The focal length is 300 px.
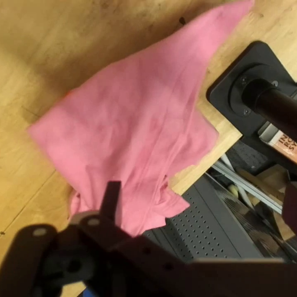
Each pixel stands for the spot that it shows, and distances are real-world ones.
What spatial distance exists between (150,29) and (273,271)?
22.3cm

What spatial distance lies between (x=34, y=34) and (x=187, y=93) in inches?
5.14

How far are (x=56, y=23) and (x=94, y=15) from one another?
31 millimetres

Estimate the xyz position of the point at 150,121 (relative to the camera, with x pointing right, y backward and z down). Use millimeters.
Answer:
(1, -249, -22)

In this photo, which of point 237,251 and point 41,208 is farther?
point 237,251

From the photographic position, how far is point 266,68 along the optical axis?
0.994 ft

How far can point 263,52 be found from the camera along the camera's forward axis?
29.7 centimetres

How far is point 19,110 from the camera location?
0.27m

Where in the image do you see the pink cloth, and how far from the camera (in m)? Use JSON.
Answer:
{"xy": [137, 123], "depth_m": 0.245}

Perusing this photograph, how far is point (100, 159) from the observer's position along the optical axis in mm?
255

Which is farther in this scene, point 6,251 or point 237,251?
point 237,251

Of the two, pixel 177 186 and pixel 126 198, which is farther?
pixel 177 186

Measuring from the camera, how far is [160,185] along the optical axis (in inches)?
11.55

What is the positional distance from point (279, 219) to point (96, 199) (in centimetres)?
176.7

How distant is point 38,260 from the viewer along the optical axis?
0.09m

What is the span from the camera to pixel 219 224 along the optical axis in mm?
1024

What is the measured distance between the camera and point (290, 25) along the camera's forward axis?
296 mm

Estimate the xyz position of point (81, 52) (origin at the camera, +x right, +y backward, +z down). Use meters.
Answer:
(-0.057, -0.255, -0.081)
